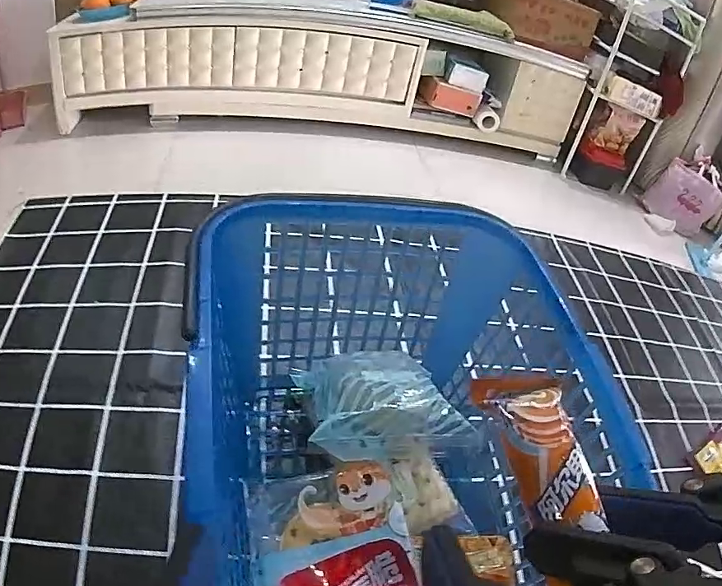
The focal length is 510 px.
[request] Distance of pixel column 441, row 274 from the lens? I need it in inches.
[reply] 12.1in
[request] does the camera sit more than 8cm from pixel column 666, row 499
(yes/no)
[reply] Yes
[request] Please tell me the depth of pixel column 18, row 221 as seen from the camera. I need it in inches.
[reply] 16.0in
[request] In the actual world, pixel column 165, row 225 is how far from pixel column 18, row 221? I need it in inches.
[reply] 6.1in
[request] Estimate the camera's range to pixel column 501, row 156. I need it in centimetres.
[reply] 173.7cm
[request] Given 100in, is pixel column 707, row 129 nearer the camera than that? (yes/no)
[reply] Yes
